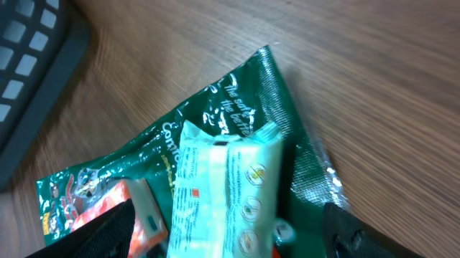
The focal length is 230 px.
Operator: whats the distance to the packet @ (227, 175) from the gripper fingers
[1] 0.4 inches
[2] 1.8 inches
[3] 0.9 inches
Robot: [2] 1.8 inches
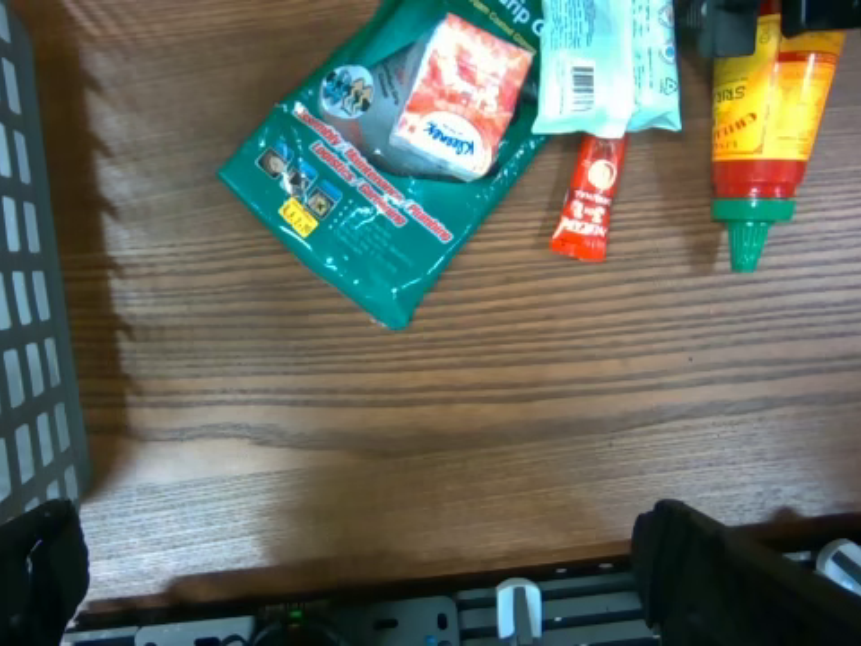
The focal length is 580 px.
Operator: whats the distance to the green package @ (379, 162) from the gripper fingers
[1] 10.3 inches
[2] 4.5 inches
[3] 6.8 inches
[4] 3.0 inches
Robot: [1] 10.3 inches
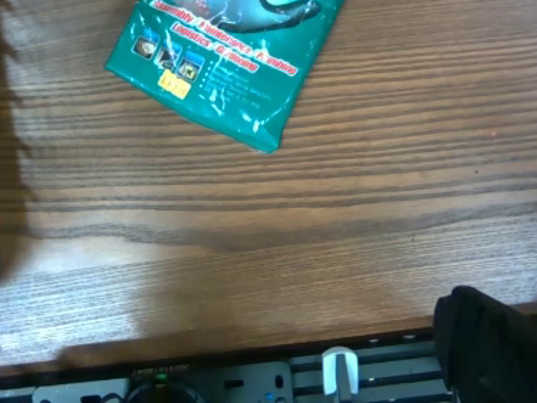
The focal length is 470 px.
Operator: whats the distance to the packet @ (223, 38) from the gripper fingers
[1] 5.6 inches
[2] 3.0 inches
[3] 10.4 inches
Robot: [3] 10.4 inches
